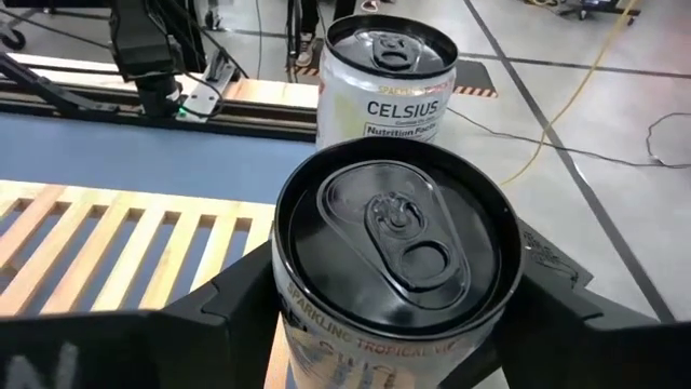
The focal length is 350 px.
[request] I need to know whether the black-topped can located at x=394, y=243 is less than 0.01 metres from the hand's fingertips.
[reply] no
